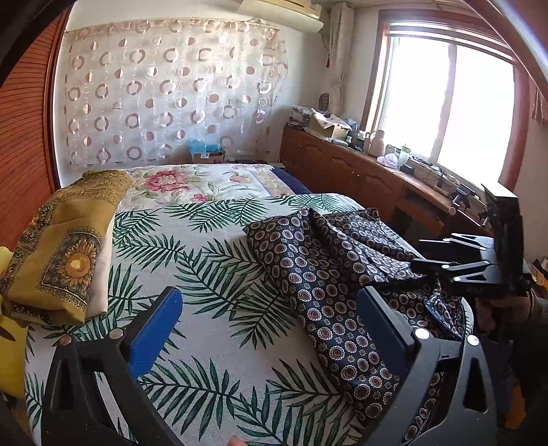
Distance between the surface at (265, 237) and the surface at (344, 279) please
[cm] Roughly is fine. 12 centimetres.
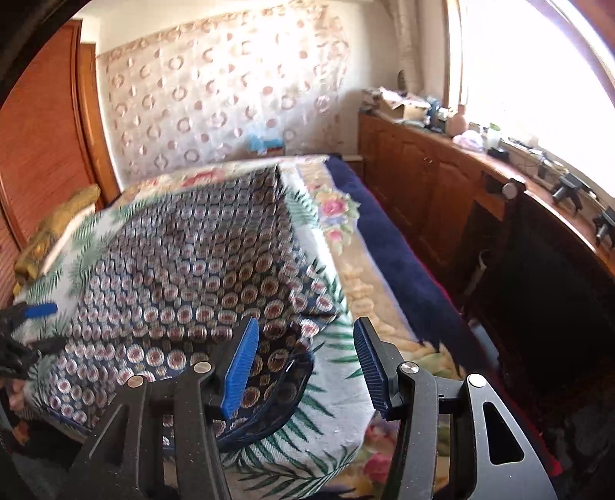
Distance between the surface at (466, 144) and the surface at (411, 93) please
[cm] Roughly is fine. 89 centimetres.
